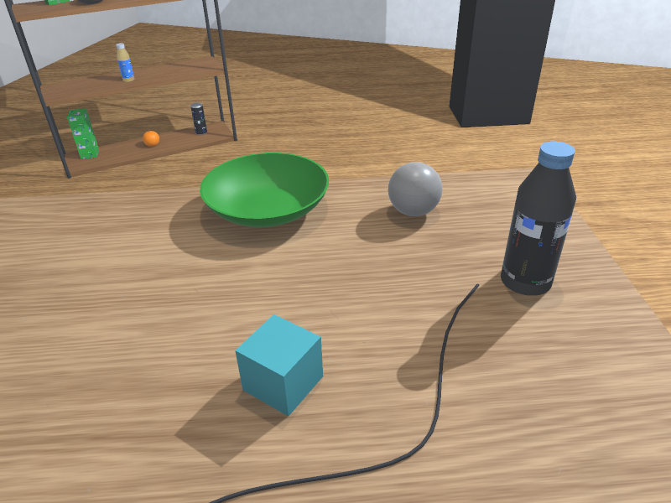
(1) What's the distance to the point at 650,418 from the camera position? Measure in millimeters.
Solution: 464 millimeters
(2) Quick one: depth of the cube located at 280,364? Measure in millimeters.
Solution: 453 millimeters
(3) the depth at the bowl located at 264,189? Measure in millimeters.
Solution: 760 millimeters
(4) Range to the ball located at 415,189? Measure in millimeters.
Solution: 662 millimeters
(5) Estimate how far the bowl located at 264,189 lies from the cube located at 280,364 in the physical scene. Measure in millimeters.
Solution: 358 millimeters
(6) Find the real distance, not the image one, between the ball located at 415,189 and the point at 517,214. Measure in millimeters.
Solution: 146 millimeters
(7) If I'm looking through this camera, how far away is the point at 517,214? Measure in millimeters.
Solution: 548 millimeters
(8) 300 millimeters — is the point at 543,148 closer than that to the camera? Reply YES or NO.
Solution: NO
